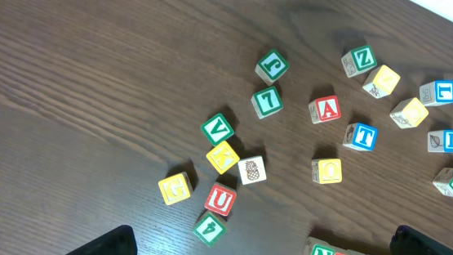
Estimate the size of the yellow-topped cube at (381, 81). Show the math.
True size ≈ 3.6 cm
Opposite edges: (371, 74), (392, 90)
Apparent size = √((392 - 371)² + (90 - 74)²) = 26 px
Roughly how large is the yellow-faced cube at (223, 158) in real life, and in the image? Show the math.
True size ≈ 3.1 cm
Opposite edges: (214, 147), (230, 167)
Apparent size = √((230 - 214)² + (167 - 147)²) = 26 px
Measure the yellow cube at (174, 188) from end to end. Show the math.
True size ≈ 3.4 cm
Opposite edges: (161, 194), (189, 183)
Apparent size = √((189 - 161)² + (194 - 183)²) = 30 px
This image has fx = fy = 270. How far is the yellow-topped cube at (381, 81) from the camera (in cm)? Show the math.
Distance from the camera = focal length × true size / apparent size = 270 × 3.6 / 26 = 37.4 cm
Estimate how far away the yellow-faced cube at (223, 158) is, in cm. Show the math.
Distance from the camera = focal length × true size / apparent size = 270 × 3.1 / 26 = 32.2 cm
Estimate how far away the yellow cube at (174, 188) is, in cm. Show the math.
Distance from the camera = focal length × true size / apparent size = 270 × 3.4 / 30 = 30.6 cm
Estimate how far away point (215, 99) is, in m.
0.351
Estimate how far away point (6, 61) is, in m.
0.319
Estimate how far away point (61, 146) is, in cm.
32.5
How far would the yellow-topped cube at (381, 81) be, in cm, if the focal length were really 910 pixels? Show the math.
Distance from the camera = focal length × true size / apparent size = 910 × 3.6 / 26 = 126.0 cm
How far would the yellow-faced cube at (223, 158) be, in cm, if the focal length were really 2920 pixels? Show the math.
Distance from the camera = focal length × true size / apparent size = 2920 × 3.1 / 26 = 348.2 cm
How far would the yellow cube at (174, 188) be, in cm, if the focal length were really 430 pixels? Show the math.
Distance from the camera = focal length × true size / apparent size = 430 × 3.4 / 30 = 48.7 cm
